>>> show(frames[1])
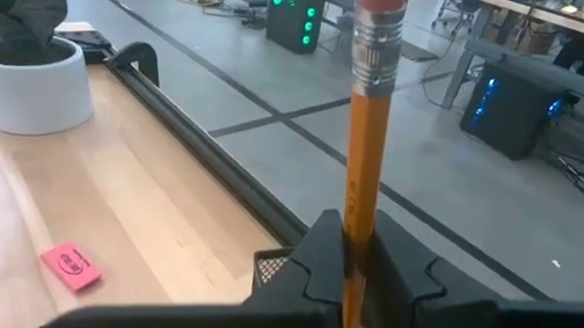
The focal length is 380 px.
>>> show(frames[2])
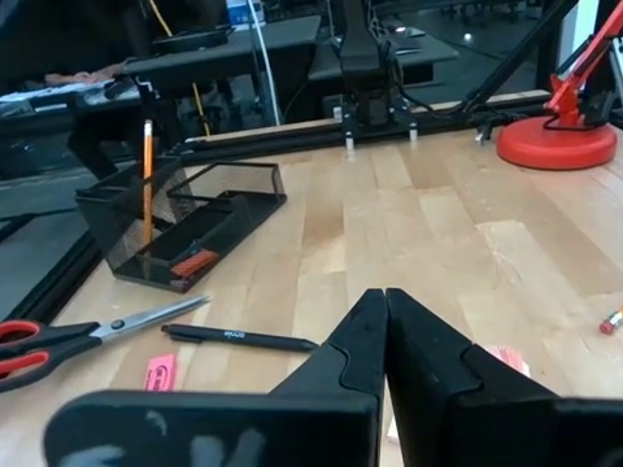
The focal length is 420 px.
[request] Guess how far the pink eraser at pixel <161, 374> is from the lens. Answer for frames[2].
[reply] 1 foot
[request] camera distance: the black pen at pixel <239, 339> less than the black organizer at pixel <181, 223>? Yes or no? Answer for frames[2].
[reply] Yes
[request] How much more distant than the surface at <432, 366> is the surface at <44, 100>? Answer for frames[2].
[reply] 6 feet
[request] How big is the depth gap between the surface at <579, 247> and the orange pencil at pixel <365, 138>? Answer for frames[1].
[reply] 5 feet
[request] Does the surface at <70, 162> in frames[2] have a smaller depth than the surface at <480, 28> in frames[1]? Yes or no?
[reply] No
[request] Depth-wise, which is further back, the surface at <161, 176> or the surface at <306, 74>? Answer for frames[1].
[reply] The surface at <306, 74>
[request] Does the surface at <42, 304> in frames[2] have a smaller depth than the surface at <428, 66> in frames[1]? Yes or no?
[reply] Yes
